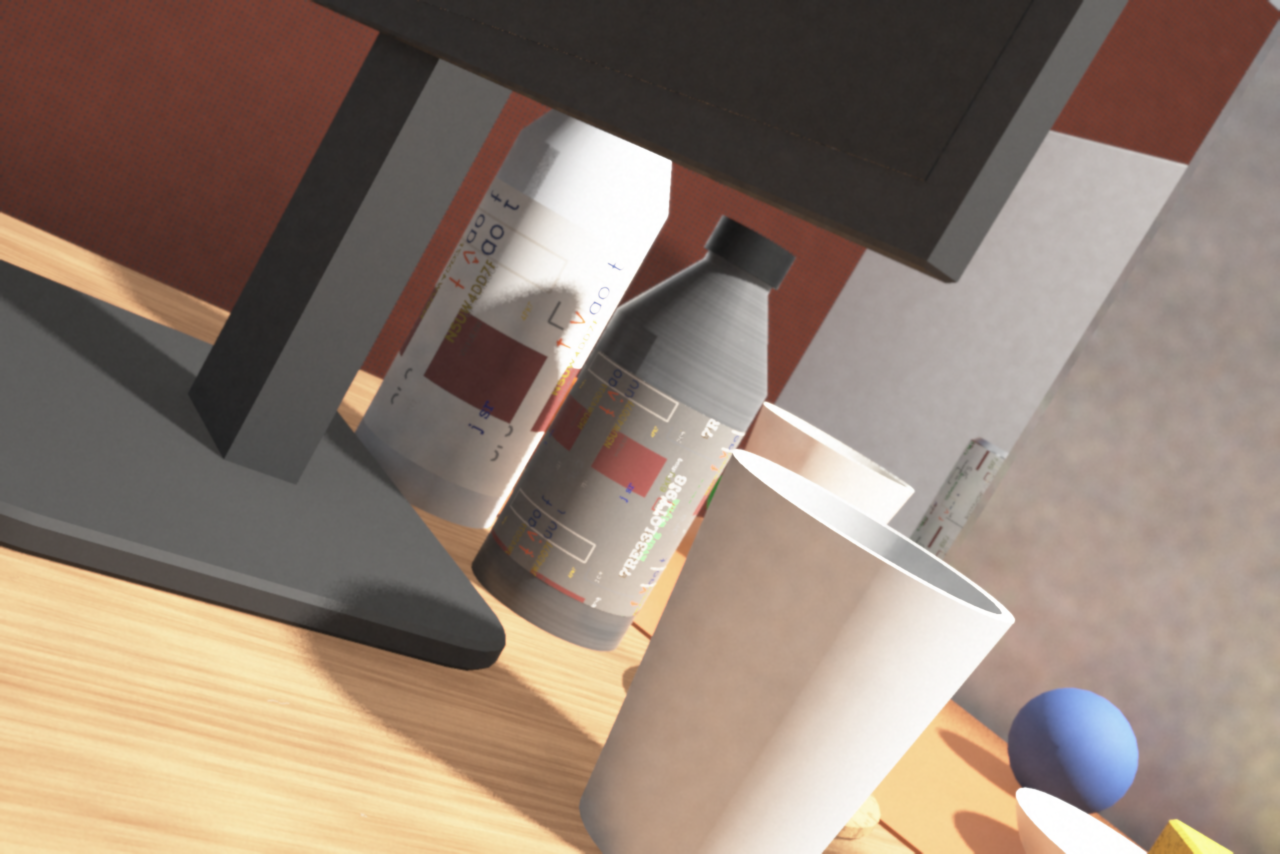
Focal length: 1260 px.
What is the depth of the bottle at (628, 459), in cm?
43.0
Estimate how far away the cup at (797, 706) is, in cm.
29.6
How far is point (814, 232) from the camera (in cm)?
367.2
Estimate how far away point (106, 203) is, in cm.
308.7
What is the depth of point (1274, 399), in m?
0.630
